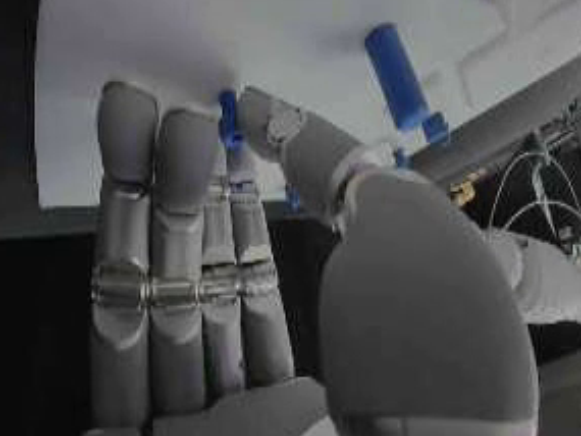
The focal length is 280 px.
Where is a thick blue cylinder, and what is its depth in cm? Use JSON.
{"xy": [390, 60], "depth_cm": 10.7}
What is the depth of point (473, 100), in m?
0.240
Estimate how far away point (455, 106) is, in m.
0.241
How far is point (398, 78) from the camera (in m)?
0.106
